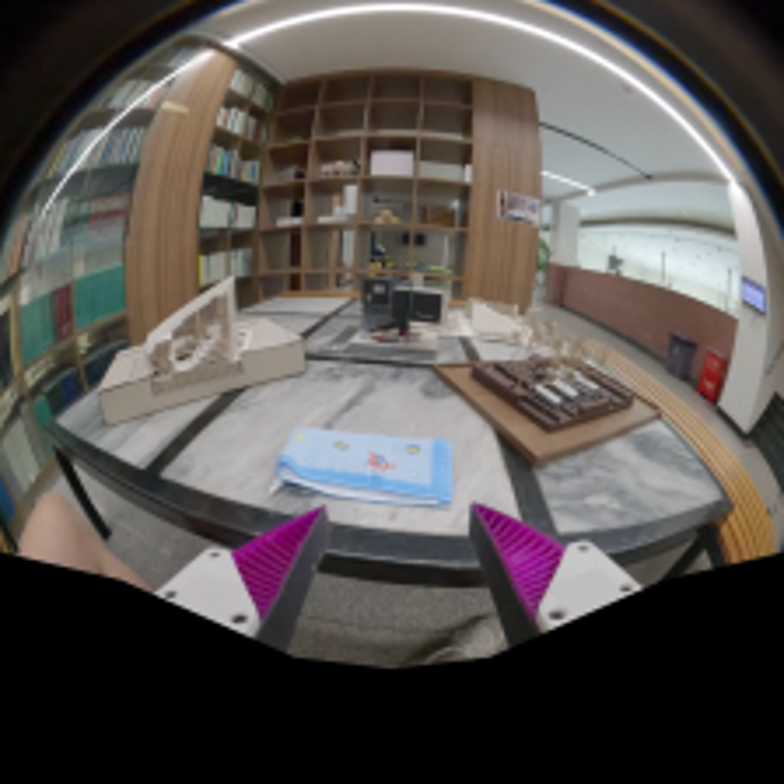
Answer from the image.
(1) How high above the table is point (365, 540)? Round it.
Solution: 0 centimeters
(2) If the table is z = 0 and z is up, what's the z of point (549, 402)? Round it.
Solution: 3 centimeters
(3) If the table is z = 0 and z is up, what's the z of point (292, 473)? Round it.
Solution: 2 centimeters
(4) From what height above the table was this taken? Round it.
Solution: 30 centimeters
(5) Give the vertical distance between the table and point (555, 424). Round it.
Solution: 2 centimeters
